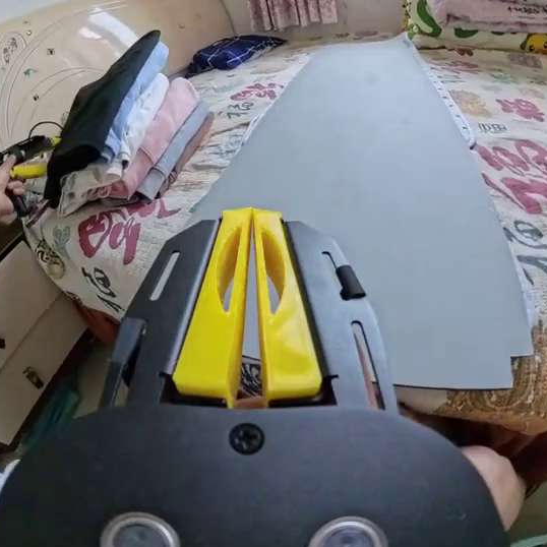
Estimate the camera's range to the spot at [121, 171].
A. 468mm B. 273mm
A.
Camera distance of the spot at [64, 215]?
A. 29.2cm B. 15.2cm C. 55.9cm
C.
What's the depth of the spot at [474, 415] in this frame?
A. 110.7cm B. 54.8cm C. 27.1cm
C.
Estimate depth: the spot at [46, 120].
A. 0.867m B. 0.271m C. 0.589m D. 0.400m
A.
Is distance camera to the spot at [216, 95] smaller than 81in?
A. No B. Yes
B.
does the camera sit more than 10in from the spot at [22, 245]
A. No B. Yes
B.
